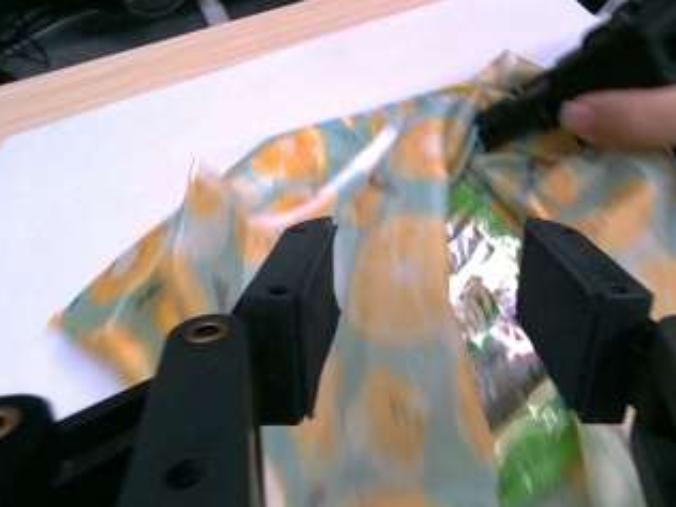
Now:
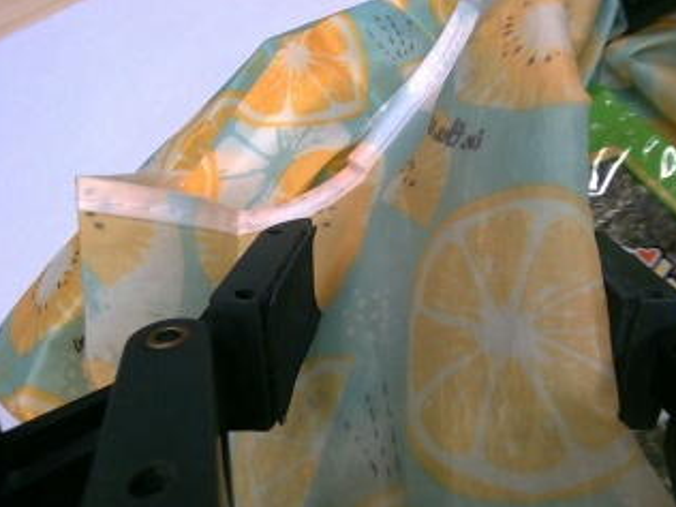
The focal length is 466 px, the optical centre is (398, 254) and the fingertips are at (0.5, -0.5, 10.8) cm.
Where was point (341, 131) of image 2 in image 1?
[308, 188]
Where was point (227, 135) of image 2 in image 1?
[243, 174]
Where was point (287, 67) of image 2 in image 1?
[283, 149]
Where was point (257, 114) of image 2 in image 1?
[263, 167]
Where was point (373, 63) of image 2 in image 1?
[330, 155]
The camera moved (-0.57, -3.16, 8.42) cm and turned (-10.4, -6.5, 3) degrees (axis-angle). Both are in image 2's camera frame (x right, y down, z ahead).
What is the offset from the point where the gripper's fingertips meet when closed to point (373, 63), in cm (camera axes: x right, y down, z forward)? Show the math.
In image 1: (330, 155)
Lens distortion: small
With the camera's turn undone = (330, 155) rotated by (10.4, 6.5, -3) degrees = (374, 66)
Parallax in y = 66 - 63 = 3 px, too small to triangulate
Depth by eye ≈ 14.0 cm
Right of the camera = (x - centre x) · depth / focal length = (373 - 398) · 14.0 / 466 = -0.8 cm
Down from the camera = (y - centre y) · depth / focal length = (63 - 254) · 14.0 / 466 = -5.7 cm
From the fingertips = (right, down, depth) - fingertips = (-0.8, -5.7, 14.0) - (0.5, -0.5, 10.8) = (-1.3, -5.2, 3.2) cm
Between the fingers? no
